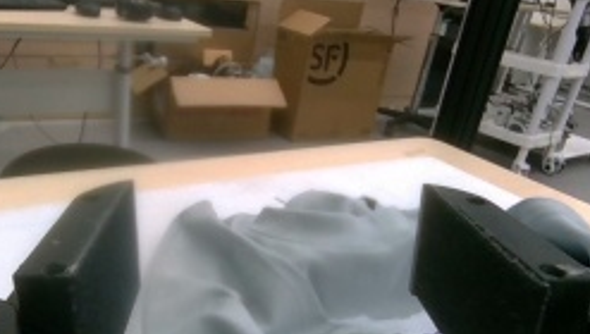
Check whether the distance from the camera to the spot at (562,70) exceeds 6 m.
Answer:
no
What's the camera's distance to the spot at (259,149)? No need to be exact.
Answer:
The range from the camera to the spot at (259,149) is 2.4 m.
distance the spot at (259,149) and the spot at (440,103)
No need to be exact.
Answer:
Between the spot at (259,149) and the spot at (440,103), the distance is 1.1 m.
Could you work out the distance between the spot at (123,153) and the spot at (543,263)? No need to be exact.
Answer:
The estimated distance from the spot at (543,263) to the spot at (123,153) is 1.0 m.
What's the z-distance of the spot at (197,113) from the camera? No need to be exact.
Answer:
From the lens, the spot at (197,113) is about 2.3 m away.
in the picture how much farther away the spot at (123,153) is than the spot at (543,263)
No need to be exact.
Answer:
Compared with the spot at (543,263), the spot at (123,153) is farther from the lens by 1.0 m.
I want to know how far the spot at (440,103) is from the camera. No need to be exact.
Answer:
In camera coordinates, the spot at (440,103) has a depth of 1.4 m.
